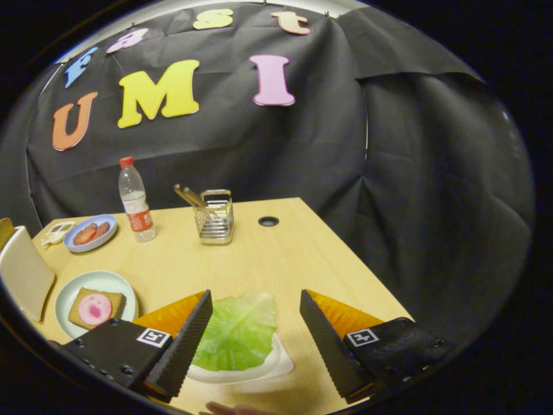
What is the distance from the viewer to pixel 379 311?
0.686ft

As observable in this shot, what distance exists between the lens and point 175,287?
253mm

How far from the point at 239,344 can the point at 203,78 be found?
89.0cm

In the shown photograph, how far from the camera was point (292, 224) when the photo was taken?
50.8cm

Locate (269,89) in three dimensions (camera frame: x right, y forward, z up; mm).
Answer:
(-17, 597, 545)

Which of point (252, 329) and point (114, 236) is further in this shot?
point (114, 236)

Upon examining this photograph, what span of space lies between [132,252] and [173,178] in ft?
1.38

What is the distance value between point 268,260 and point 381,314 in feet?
0.80

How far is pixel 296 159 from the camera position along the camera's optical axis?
29.99 inches

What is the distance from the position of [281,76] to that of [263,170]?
1.607ft

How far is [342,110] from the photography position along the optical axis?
2.236 feet

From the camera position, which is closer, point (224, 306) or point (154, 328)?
point (154, 328)

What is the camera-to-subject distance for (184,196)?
299 millimetres

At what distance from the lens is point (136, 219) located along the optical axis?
346 mm

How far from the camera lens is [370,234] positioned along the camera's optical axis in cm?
77.6

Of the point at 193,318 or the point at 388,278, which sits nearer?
the point at 193,318

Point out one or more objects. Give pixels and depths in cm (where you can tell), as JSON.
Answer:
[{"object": "wooden table", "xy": [269, 259], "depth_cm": 35.6}, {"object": "small packet", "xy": [57, 232]}, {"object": "small white tray", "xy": [280, 366]}, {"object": "pink round slice", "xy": [94, 309]}, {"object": "water bottle", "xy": [136, 202]}, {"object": "blue plate", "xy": [108, 236], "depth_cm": 33.5}]

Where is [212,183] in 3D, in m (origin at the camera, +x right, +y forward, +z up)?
(-0.256, 0.710, 0.114)
